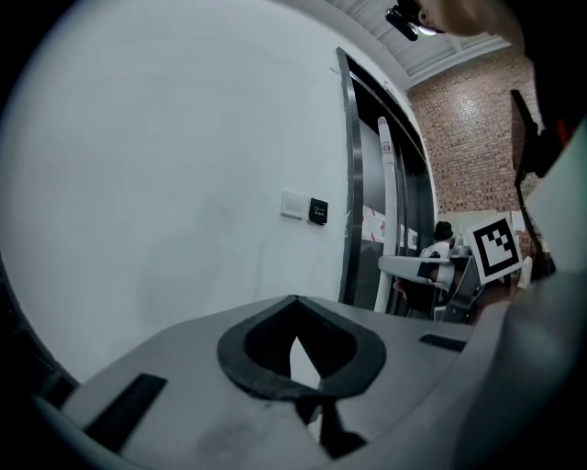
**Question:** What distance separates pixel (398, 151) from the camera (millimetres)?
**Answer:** ~1360 millimetres

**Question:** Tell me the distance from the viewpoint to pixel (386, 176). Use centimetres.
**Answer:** ~21.4 centimetres

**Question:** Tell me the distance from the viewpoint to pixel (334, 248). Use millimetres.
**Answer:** ~566 millimetres

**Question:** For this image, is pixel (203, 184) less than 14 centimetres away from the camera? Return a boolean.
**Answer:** false

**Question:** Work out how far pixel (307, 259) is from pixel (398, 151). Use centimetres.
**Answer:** ~189.0 centimetres

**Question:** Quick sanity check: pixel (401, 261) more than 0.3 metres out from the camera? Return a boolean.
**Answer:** false

